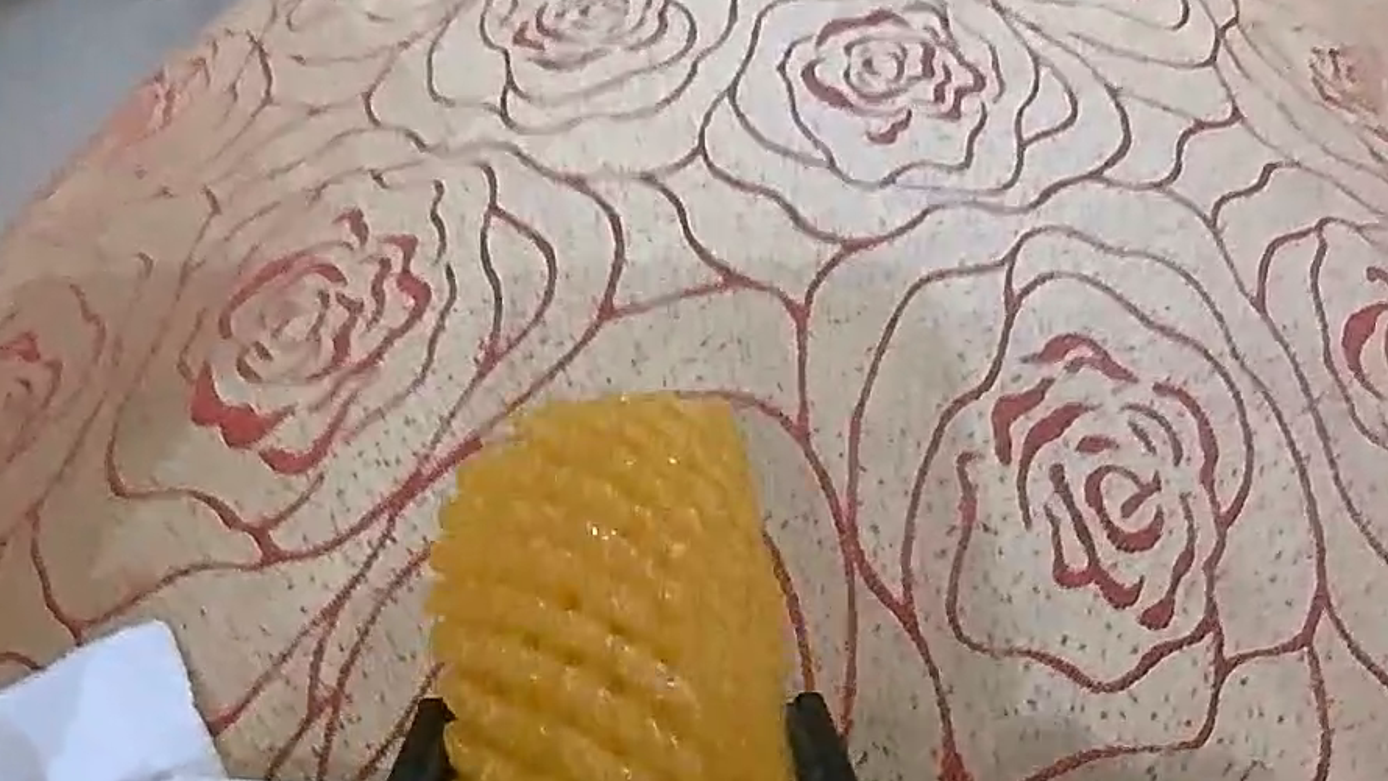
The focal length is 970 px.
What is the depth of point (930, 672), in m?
0.14
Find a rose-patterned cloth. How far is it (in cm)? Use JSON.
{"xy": [1223, 337], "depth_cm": 17.0}
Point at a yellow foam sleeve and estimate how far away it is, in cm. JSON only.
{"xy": [609, 611], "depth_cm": 10.9}
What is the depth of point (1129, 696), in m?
0.13
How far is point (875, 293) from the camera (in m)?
0.19
